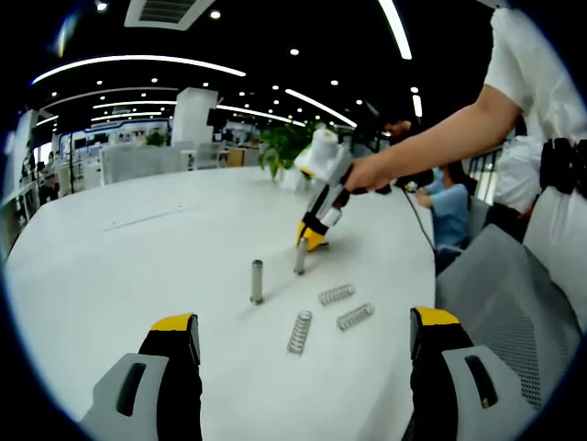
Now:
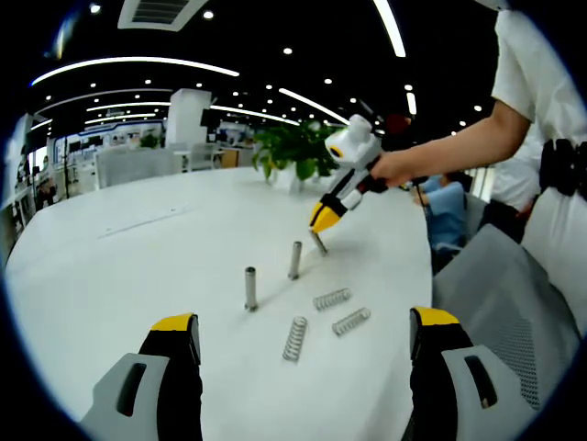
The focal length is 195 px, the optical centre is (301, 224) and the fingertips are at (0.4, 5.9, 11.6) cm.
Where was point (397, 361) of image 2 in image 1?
[398, 360]
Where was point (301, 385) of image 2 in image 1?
[304, 379]
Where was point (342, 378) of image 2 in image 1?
[345, 373]
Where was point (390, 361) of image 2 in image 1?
[391, 360]
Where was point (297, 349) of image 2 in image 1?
[301, 342]
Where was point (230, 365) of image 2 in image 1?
[234, 358]
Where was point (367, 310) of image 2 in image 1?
[371, 306]
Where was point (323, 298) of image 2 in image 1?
[328, 293]
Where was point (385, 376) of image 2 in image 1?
[386, 375]
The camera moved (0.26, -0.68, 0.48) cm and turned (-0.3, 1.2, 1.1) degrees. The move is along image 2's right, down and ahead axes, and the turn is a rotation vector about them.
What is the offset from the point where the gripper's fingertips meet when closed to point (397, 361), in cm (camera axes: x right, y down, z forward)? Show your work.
Match in image 1: (398, 360)
Lens distortion: too large to triangulate
Depth by eye ≈ 15.5 cm
Right of the camera ≈ 10.5 cm
Down from the camera ≈ 15.0 cm
From the fingertips = (right, down, depth) - fingertips = (10.5, 15.0, 15.5) - (0.4, 5.9, 11.6) = (10.1, 9.1, 3.9) cm
Between the fingers? no
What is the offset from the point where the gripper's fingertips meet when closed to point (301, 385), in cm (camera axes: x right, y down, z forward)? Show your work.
Match in image 1: (304, 379)
Lens distortion: too large to triangulate
Depth by eye ≈ 13.1 cm
Right of the camera ≈ 0.0 cm
Down from the camera ≈ 14.5 cm
From the fingertips = (right, down, depth) - fingertips = (0.0, 14.5, 13.1) - (0.4, 5.9, 11.6) = (-0.4, 8.6, 1.5) cm
Between the fingers? no
